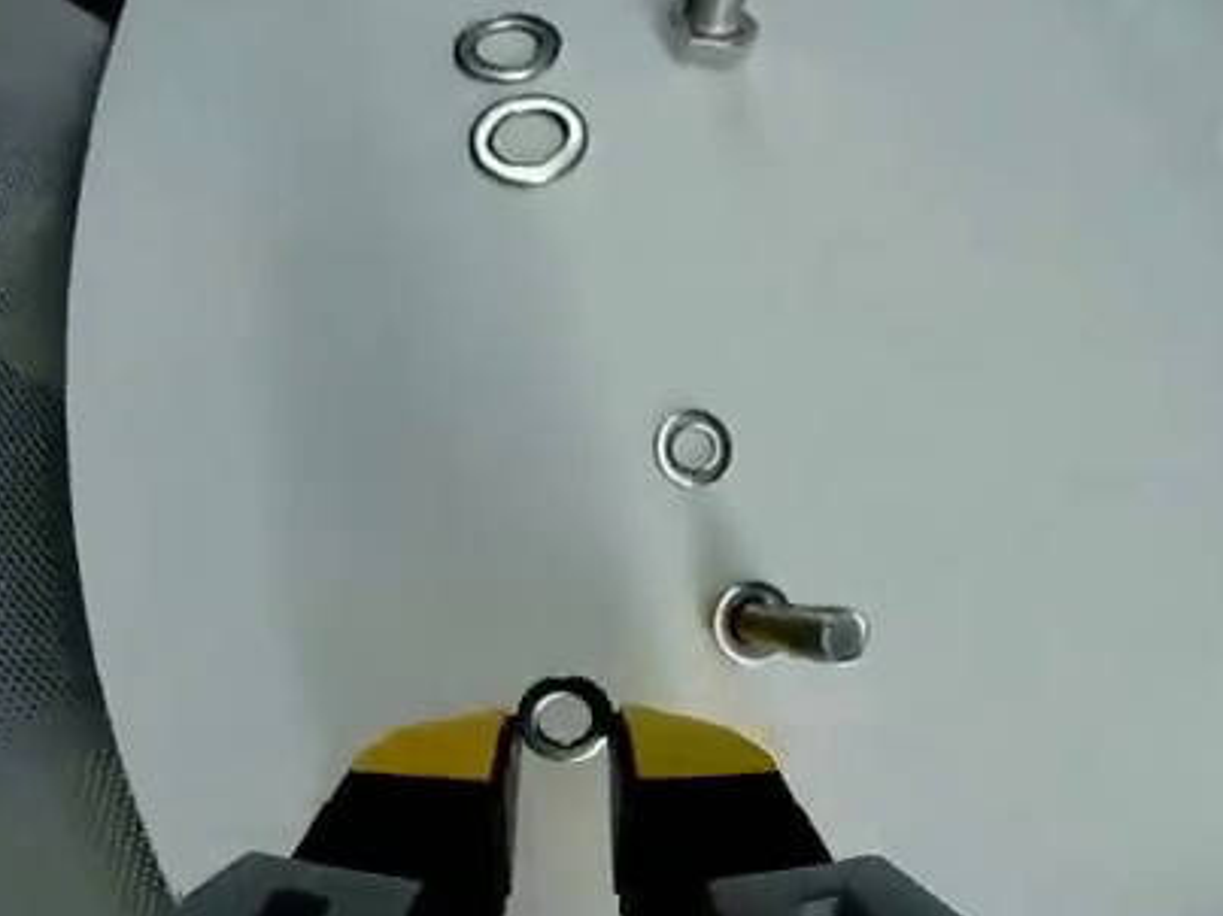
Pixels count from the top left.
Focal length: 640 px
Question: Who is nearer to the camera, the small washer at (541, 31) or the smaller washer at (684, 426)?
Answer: The smaller washer

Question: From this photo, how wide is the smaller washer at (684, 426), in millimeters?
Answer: 21 millimeters

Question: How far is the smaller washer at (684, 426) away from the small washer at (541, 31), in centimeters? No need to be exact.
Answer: 15 centimeters

